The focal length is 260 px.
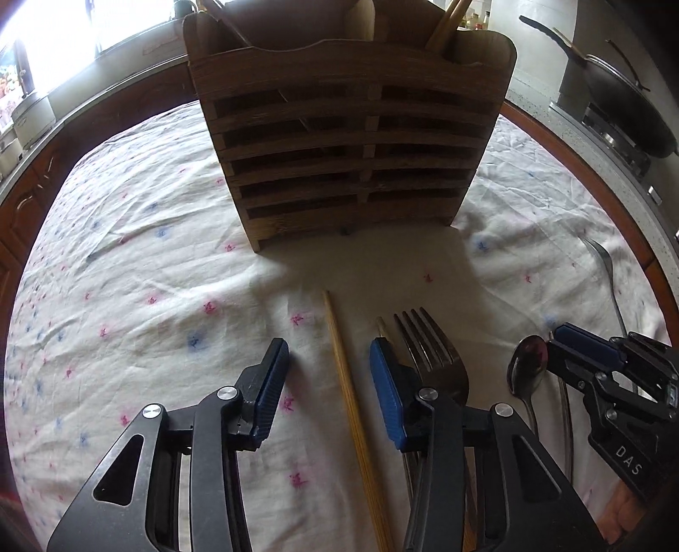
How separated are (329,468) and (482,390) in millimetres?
85

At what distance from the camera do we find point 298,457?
0.097m

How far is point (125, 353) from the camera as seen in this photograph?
11.8cm

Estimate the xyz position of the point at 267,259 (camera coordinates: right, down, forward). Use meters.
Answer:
(-0.035, -0.012, 0.153)

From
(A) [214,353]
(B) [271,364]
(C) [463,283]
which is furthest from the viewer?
(C) [463,283]

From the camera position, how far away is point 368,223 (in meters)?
0.168

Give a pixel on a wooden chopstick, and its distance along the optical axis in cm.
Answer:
[346, 382], 11.4 cm

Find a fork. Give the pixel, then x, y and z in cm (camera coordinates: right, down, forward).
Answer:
[429, 344], at (5.0, 3.2, 11.9)

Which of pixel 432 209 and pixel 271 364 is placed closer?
pixel 271 364

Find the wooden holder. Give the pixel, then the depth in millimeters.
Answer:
(348, 140), 108 millimeters

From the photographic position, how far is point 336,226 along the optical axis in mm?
158

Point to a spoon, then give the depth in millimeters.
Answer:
[524, 374], 103 millimeters

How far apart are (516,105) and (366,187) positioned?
1.685 ft

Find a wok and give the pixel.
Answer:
(615, 102)

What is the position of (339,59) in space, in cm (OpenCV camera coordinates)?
(0.5, -8.3, 7.3)

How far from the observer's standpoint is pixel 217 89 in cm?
7.5

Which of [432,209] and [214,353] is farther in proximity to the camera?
[432,209]

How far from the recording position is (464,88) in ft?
0.281

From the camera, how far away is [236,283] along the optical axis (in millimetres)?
143

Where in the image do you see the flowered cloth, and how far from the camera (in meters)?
[127, 255], 0.157 meters

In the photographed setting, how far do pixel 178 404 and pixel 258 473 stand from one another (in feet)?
0.172

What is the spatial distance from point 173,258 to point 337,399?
0.442 feet

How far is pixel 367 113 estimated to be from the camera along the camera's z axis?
9.7 centimetres
